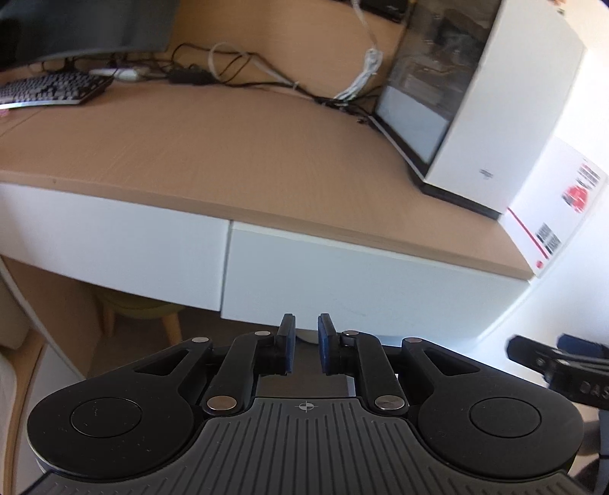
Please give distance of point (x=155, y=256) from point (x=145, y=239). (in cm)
2.5 centimetres
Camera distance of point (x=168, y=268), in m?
0.303 metres
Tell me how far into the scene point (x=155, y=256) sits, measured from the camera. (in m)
0.290 metres
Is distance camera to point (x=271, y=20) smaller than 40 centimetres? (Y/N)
N
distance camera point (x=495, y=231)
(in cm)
40.7 centimetres
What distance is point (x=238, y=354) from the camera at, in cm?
8.4 centimetres
